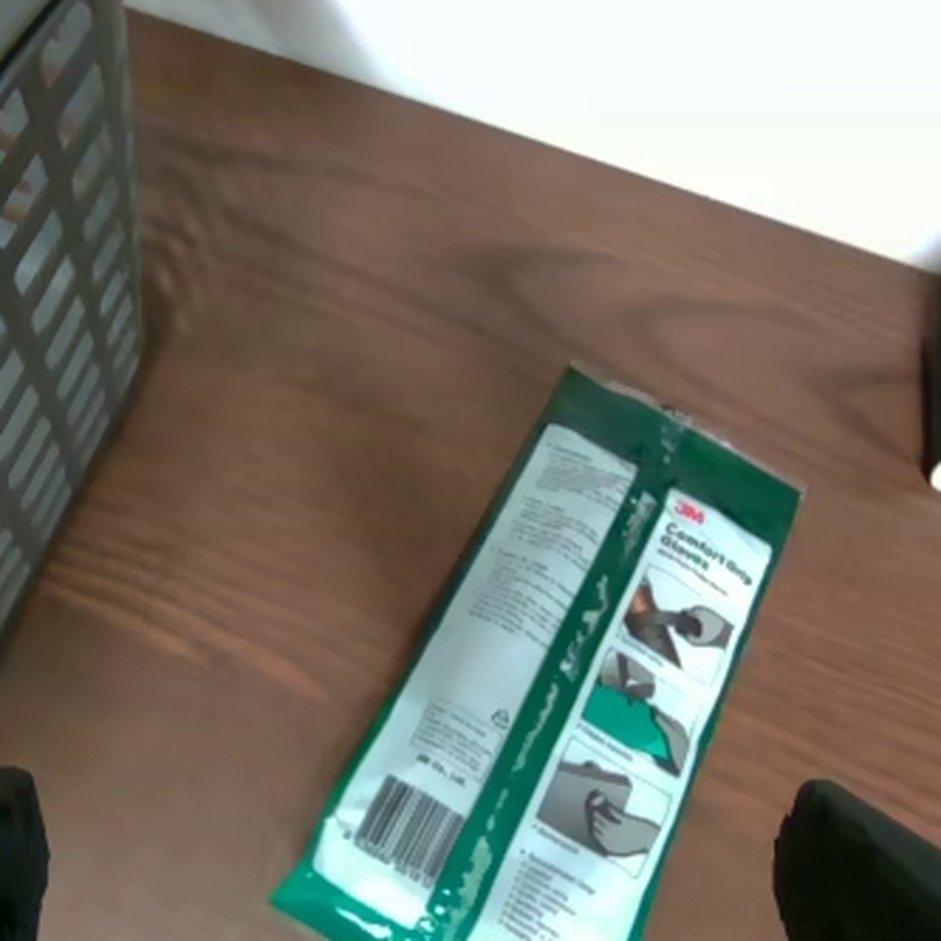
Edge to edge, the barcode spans 0.036 metres.
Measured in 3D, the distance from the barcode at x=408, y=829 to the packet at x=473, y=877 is 0.032 metres.
